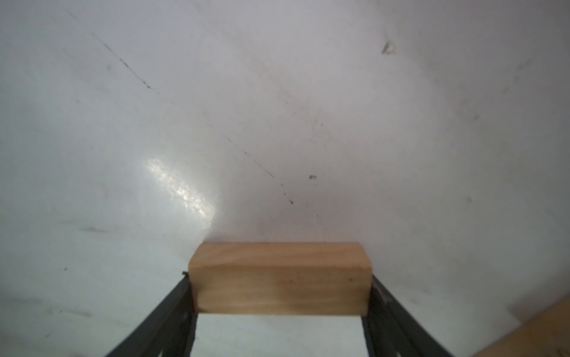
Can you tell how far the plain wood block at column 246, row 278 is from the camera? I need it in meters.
0.081 meters
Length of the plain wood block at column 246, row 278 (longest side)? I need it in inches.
2.9 inches
